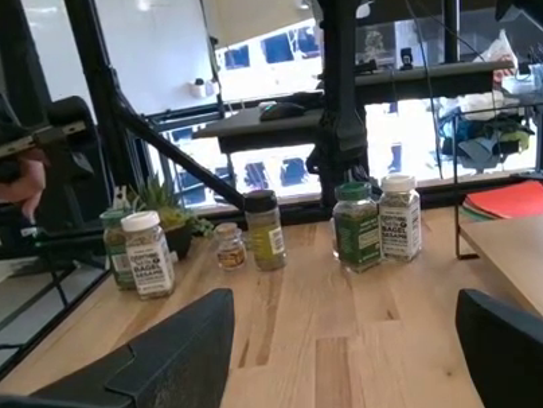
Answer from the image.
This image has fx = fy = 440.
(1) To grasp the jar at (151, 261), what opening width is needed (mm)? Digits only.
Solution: 48
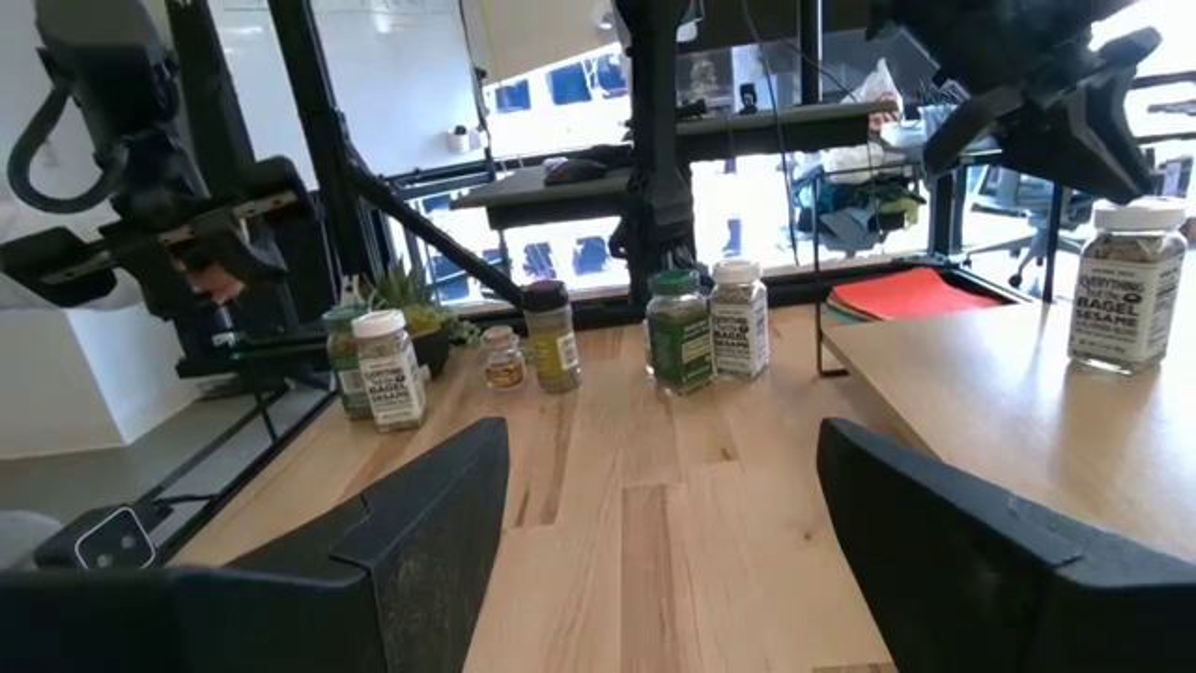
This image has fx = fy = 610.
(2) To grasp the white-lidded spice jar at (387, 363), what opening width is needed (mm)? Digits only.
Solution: 49
